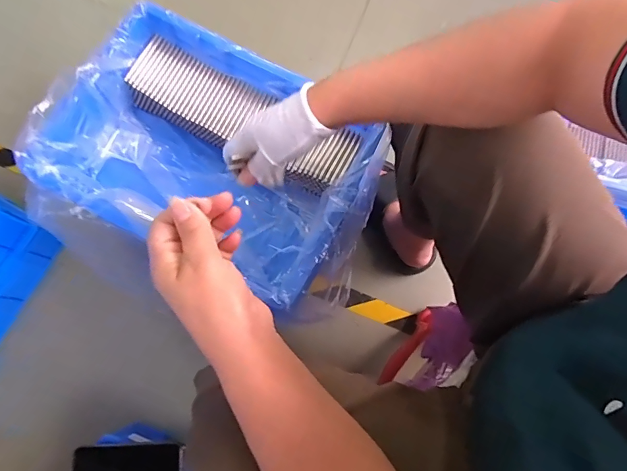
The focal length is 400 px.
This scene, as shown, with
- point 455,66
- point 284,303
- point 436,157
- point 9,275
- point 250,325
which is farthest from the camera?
point 9,275

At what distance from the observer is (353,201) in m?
0.522

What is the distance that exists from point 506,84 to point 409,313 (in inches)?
21.36

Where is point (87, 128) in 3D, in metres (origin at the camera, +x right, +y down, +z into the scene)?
(-0.325, -0.154, 0.571)

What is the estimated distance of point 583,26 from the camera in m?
0.293

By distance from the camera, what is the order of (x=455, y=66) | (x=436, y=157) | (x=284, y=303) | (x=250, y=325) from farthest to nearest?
(x=284, y=303), (x=436, y=157), (x=455, y=66), (x=250, y=325)

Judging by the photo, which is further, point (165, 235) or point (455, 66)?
point (455, 66)

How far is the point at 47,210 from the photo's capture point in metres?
0.505

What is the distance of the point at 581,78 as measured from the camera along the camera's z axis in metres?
0.312

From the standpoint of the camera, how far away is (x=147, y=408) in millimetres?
872

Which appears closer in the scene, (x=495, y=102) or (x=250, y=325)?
(x=250, y=325)

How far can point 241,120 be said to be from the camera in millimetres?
600

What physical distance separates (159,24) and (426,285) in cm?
64.4

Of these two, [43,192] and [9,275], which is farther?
[9,275]

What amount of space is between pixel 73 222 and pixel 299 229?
30.7cm

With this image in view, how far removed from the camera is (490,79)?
1.108ft

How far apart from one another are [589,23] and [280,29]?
133.1cm

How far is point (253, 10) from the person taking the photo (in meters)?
1.397

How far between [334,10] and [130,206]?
3.822 feet

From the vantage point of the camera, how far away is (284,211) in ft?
2.037

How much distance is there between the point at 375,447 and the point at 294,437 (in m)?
0.085

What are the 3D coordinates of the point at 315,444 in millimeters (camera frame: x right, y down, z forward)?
(2, 139, 260)

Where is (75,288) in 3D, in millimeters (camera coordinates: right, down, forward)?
(-603, 134, 994)
